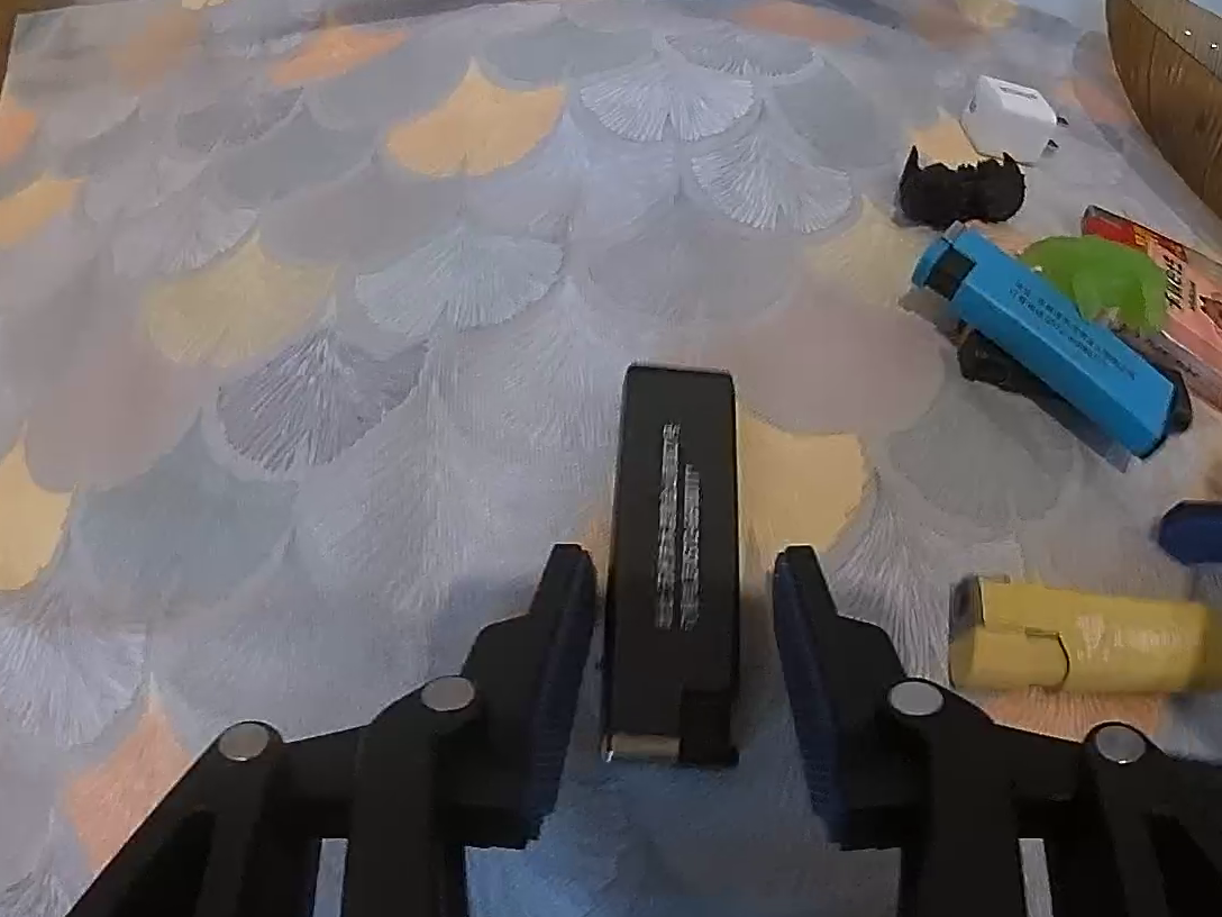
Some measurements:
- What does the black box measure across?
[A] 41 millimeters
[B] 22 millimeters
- B
